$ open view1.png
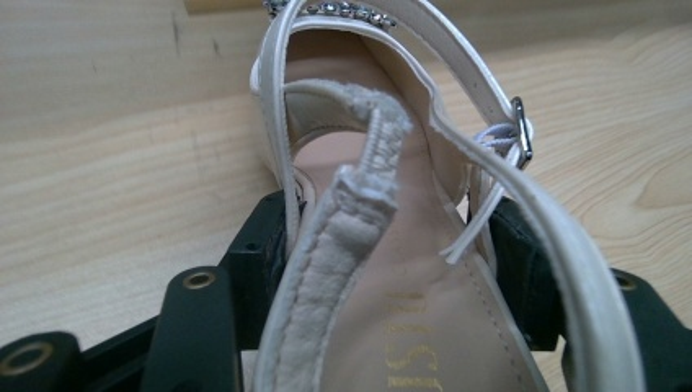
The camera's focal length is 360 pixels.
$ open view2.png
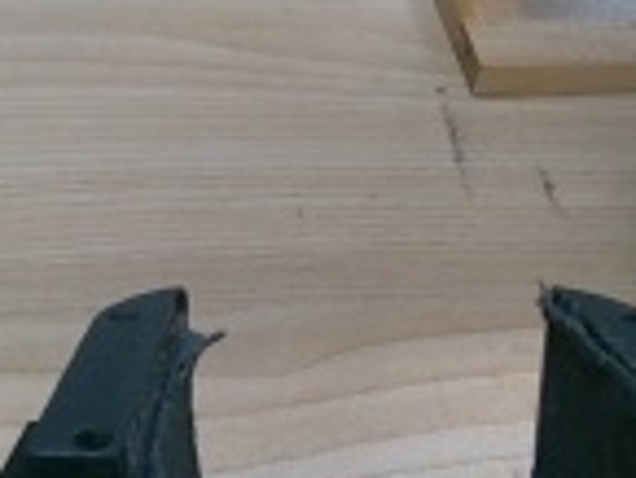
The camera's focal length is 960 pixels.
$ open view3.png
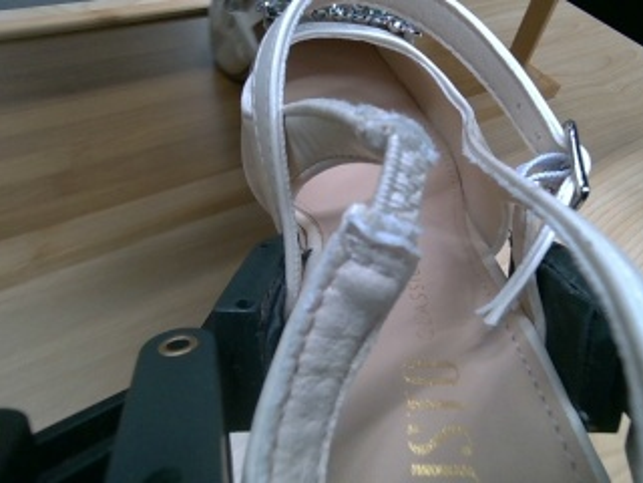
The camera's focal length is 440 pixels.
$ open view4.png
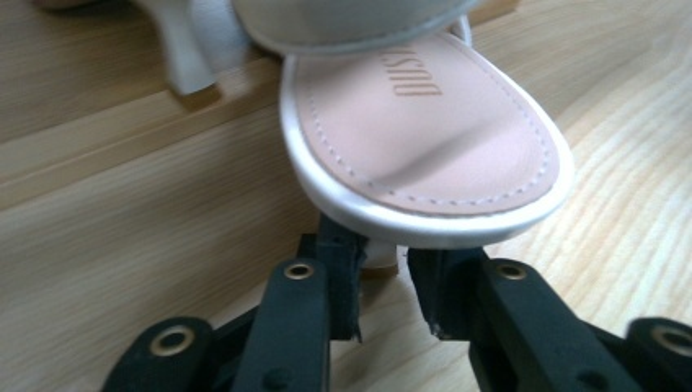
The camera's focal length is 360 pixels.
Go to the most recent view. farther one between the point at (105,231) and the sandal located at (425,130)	the point at (105,231)
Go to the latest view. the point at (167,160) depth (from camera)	13.7 cm
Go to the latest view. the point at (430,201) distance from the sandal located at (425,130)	2.0 cm
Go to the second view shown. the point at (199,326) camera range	20.2 cm
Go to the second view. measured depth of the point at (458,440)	19.0 cm
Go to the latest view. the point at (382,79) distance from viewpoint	9.2 cm
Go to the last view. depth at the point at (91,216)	12.1 cm
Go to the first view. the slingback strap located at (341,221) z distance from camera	7.1 cm
